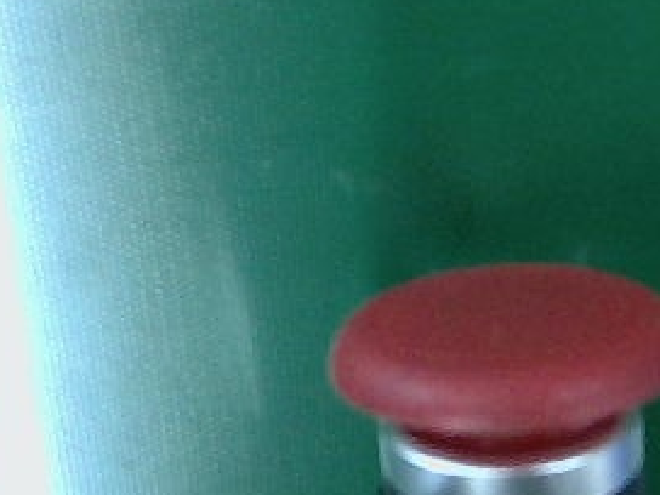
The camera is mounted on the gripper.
[request] Please compare the red button at pixel <510, 353> and the point at <175, 18> and say which is nearer to the camera. Answer in JSON.
[reply] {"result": "red button at pixel <510, 353>"}
[request] Say which is nearer to the lens: the point at <129, 365> or the point at <467, 391>. Answer in JSON.
[reply] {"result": "point at <467, 391>"}
